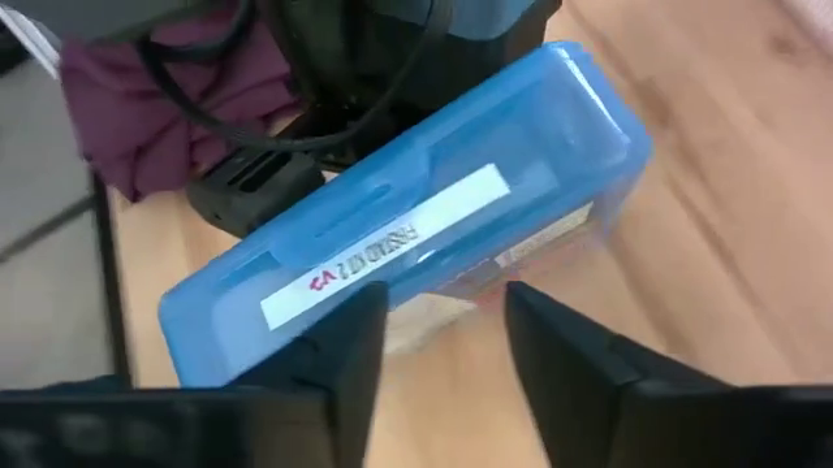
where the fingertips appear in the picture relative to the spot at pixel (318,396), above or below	above
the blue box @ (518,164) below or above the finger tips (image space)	above
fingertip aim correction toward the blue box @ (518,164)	16 mm right and 34 mm up
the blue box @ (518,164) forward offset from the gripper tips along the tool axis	12 mm
